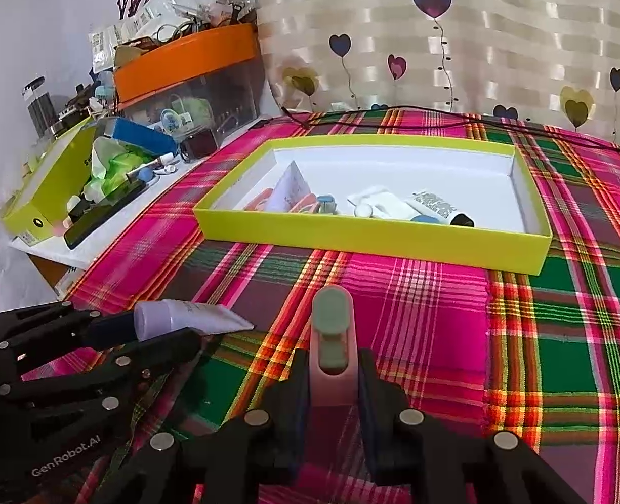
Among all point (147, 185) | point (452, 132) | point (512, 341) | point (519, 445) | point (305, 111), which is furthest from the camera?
point (305, 111)

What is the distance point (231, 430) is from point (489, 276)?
181 mm

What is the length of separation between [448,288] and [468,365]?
5.6cm

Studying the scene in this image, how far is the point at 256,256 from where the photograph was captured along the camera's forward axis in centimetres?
24.8

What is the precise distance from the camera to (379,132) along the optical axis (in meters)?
0.414

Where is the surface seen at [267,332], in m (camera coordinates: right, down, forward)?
(-0.027, 0.049, 0.187)

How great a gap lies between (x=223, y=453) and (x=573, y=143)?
0.548m

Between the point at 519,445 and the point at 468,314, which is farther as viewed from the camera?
the point at 468,314

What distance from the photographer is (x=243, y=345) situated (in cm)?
18.2

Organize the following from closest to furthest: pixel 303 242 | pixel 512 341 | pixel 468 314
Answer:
pixel 512 341
pixel 468 314
pixel 303 242

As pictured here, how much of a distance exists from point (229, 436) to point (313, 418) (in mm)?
81

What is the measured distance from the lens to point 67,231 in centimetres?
40.5

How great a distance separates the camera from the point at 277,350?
0.175m

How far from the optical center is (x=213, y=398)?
0.515ft

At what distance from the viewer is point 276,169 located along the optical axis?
0.367 m

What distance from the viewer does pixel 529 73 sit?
36.0 centimetres

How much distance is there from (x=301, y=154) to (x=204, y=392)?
0.924 ft

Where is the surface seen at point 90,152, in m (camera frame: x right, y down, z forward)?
(-0.490, -0.230, 0.541)

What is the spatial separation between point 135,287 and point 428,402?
25.6cm

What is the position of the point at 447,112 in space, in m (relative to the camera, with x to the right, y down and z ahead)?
(0.219, -0.234, 0.438)

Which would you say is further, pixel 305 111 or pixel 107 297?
pixel 305 111

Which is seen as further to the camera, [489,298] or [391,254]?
[391,254]

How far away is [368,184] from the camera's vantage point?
0.298 meters
